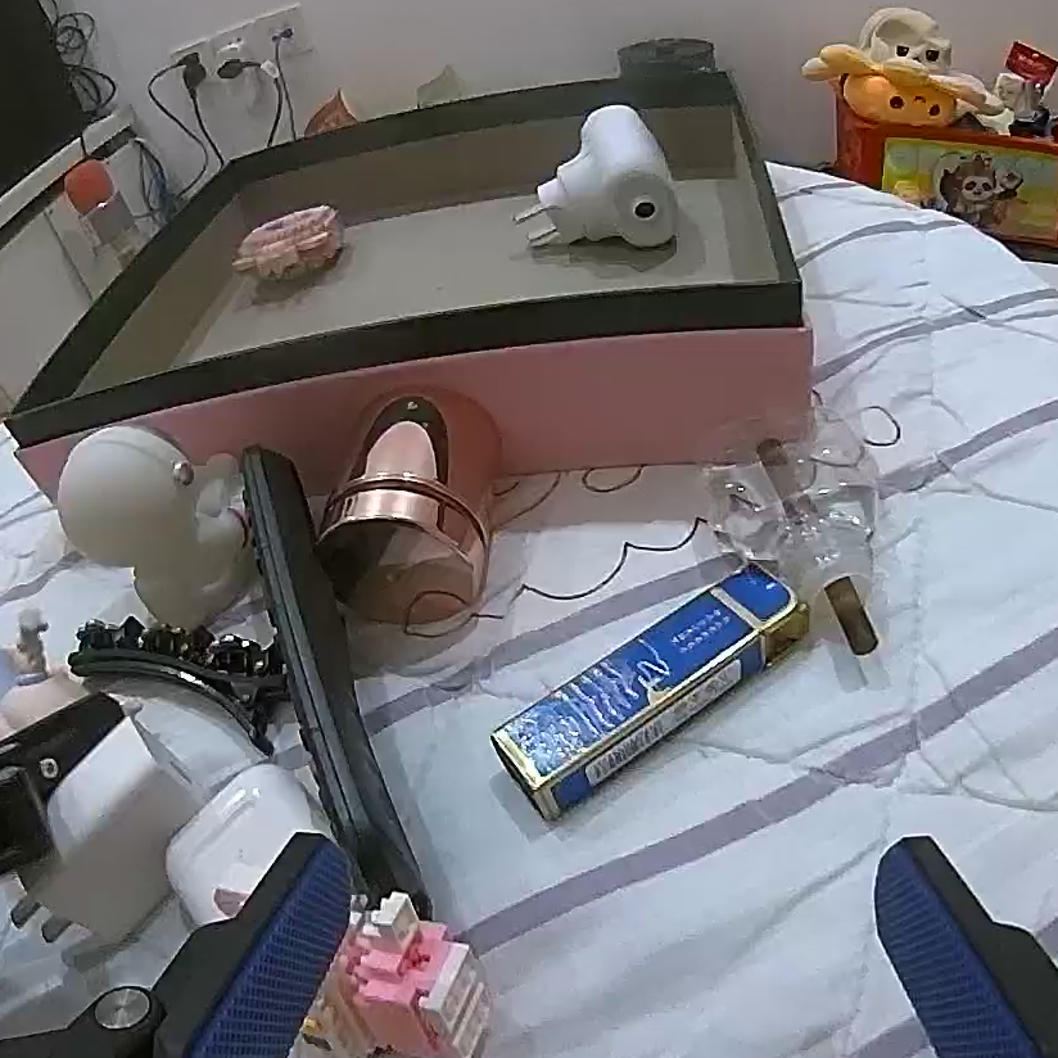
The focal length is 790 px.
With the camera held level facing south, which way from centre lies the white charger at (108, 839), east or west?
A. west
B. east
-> B
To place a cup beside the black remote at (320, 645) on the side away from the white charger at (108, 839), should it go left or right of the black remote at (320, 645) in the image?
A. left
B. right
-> B
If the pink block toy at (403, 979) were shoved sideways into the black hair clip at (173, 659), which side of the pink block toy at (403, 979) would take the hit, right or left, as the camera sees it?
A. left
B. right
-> A
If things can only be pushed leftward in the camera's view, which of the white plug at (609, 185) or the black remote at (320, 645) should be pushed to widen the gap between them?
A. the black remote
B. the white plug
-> A
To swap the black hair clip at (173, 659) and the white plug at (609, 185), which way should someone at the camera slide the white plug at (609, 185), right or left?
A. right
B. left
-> B
